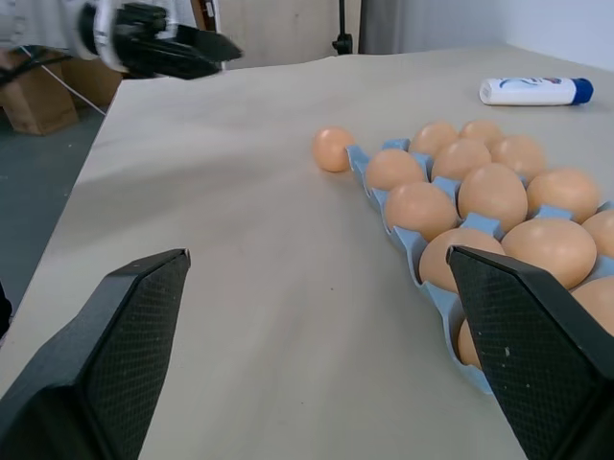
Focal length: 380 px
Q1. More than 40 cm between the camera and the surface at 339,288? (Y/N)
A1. N

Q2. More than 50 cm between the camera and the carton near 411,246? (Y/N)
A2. N

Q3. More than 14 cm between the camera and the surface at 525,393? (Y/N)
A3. N

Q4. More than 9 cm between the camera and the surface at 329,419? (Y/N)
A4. Y

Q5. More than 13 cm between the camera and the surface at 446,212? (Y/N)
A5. Y

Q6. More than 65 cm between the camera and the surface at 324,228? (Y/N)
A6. N

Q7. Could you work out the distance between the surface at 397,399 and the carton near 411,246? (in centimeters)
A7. 8.2

